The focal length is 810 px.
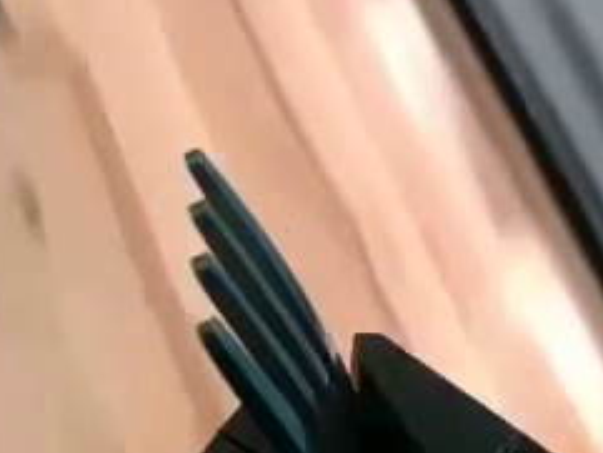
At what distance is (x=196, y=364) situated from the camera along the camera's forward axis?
354 millimetres

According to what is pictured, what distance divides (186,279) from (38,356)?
73mm

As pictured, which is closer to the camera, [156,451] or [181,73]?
[156,451]

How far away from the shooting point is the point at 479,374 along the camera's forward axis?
1.323ft

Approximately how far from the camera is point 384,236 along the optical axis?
1.367ft

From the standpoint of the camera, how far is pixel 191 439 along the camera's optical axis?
13.39 inches

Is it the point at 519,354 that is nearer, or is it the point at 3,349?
the point at 3,349

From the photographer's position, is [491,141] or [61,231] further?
[491,141]

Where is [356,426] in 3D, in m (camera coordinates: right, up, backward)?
(0.006, -0.023, -0.092)

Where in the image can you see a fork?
(266, 329)

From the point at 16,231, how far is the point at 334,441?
0.30 meters

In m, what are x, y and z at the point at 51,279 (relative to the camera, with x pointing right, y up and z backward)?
(-0.107, -0.022, -0.346)

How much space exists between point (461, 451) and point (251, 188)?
1.088 ft

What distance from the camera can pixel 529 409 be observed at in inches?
15.92

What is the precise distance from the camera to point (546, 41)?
1.85m

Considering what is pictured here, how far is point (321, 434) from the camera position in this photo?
77mm

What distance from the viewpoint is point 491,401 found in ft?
1.31

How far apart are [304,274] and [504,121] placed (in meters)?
0.17
